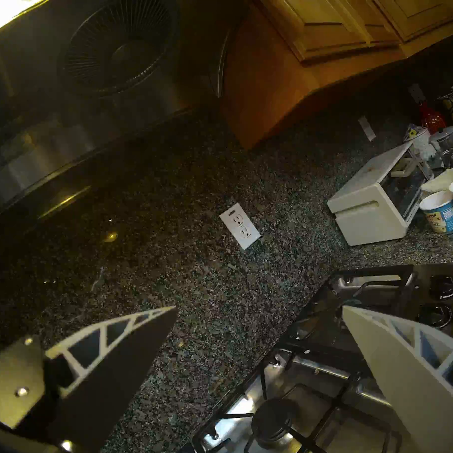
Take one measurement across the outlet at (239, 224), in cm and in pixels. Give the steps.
True span ≈ 11.1 cm
Edge pixels: (228, 209), (252, 243)
Span in pixels = √((252 − 228)² + (243 − 209)²) = 42 px
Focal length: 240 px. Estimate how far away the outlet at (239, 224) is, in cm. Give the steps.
Depth = focal length × true span ÷ span in pixels = 240 × 11.1 ÷ 42 = 63.4 cm
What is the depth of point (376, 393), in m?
0.35
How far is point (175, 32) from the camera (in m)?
0.36
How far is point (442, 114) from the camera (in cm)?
118.3
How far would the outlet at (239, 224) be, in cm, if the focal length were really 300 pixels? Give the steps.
Depth = focal length × true span ÷ span in pixels = 300 × 11.1 ÷ 42 = 79.3 cm
